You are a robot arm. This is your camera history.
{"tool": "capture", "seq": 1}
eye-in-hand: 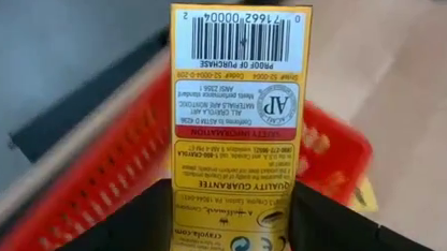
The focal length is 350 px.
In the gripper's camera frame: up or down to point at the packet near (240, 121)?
up
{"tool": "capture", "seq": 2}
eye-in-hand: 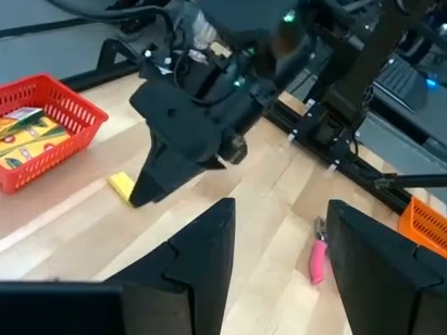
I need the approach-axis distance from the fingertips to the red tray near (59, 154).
30.0 centimetres
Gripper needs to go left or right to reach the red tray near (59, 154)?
left
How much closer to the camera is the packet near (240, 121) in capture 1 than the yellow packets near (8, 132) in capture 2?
32.1 centimetres
